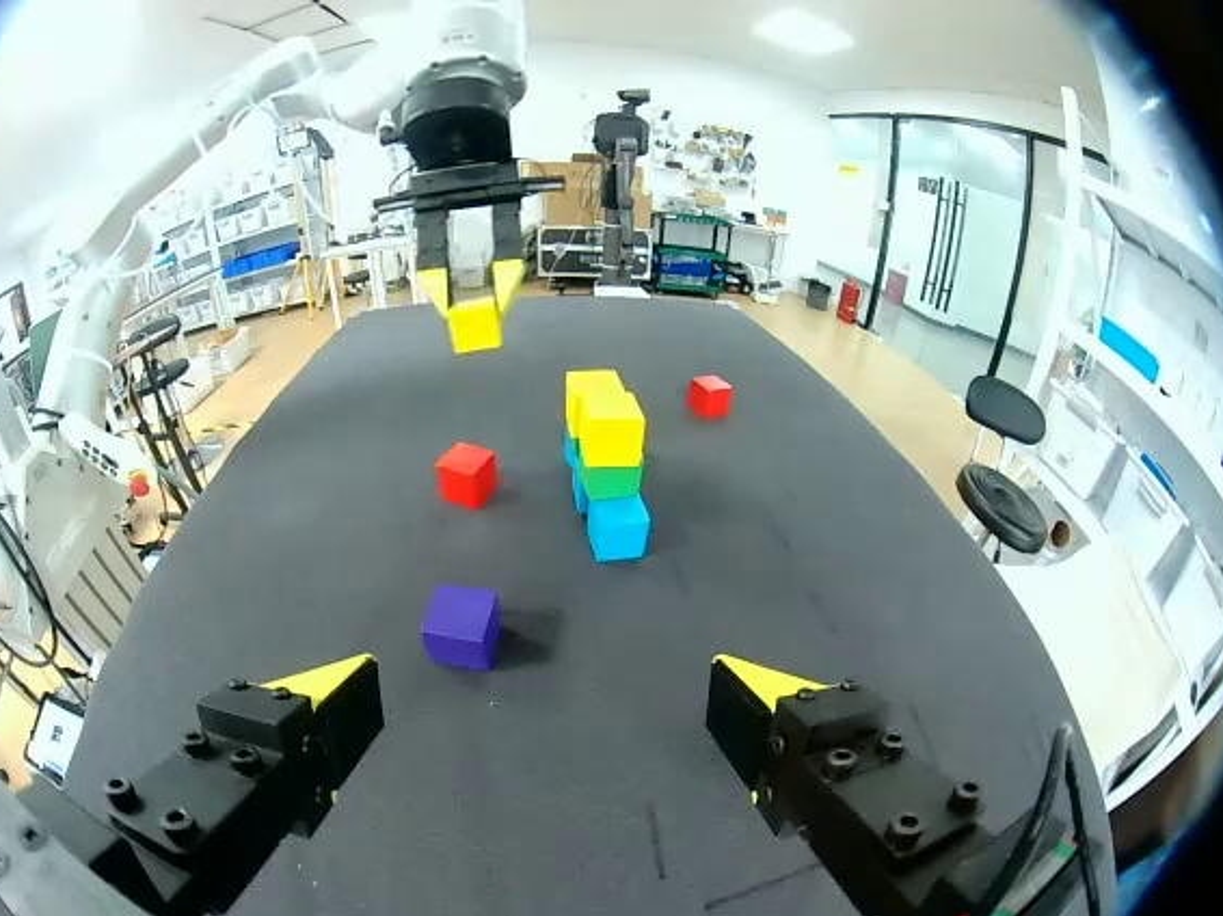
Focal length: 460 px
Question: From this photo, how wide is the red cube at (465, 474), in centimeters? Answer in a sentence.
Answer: The real width of the red cube at (465, 474) is roughly 4.0 cm.

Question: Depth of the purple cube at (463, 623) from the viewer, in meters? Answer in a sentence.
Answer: The camera sees the purple cube at (463, 623) at a depth of 0.200 m.

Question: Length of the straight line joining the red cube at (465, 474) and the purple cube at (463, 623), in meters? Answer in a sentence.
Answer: The 3D distance between the red cube at (465, 474) and the purple cube at (463, 623) comes to 0.116 m.

